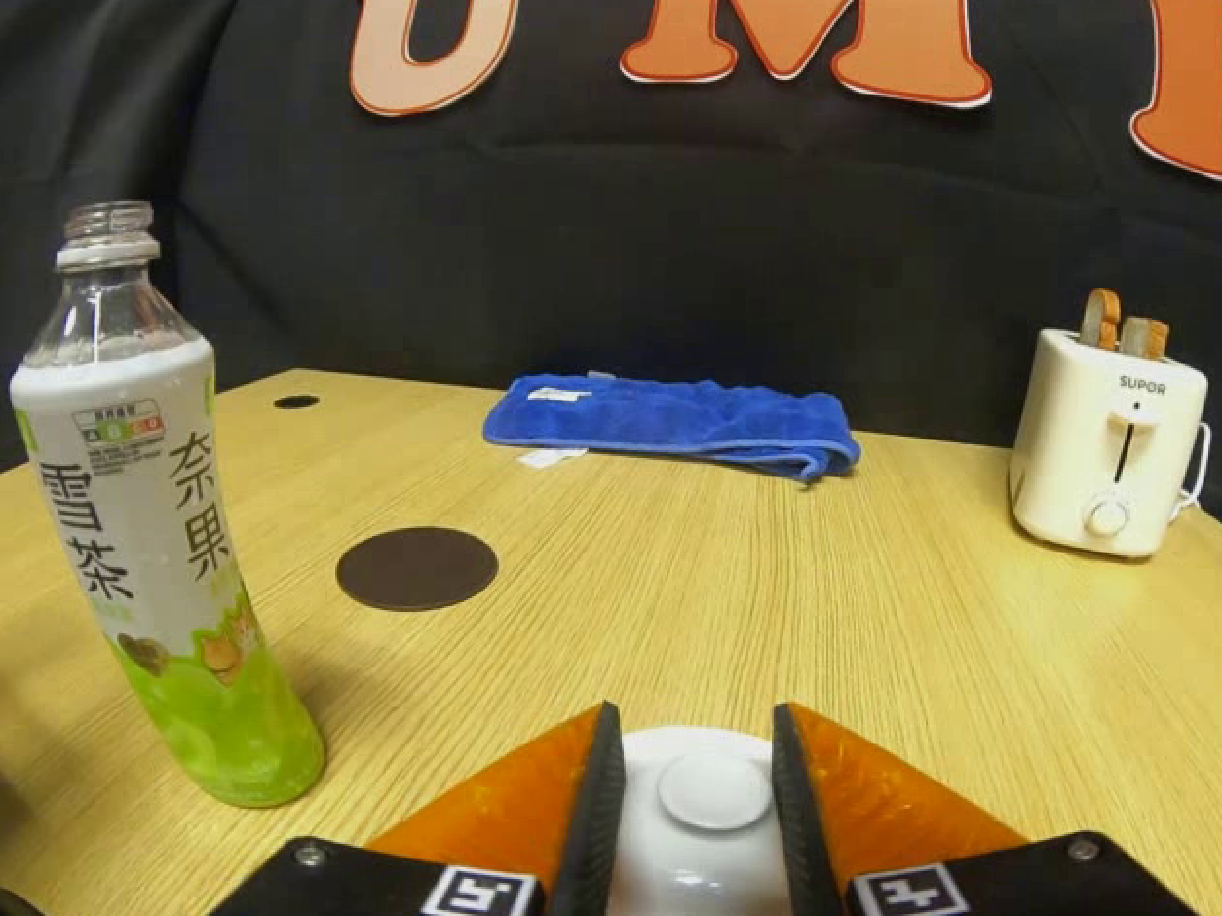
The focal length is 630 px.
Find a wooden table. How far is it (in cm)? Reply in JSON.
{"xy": [996, 644], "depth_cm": 26.7}
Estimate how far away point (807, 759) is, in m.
0.113
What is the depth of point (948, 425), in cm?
59.5
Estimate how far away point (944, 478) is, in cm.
51.6
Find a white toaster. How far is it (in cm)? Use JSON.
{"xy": [1111, 439], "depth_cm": 34.1}
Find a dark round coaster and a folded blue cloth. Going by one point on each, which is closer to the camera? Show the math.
Dark round coaster: at (414, 568), depth ≈ 30.7 cm
Folded blue cloth: at (671, 421), depth ≈ 55.1 cm
Depths: 30.7 < 55.1
Closer to the camera: dark round coaster
